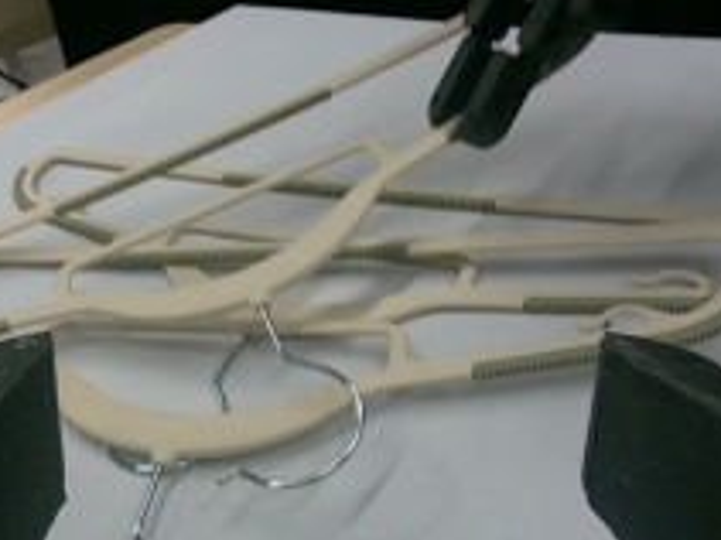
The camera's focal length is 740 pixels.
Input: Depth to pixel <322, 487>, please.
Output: 24 cm
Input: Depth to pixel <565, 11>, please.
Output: 30 cm
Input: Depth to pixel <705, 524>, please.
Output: 8 cm
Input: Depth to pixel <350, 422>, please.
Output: 26 cm
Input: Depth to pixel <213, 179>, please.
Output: 42 cm
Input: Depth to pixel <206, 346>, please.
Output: 30 cm
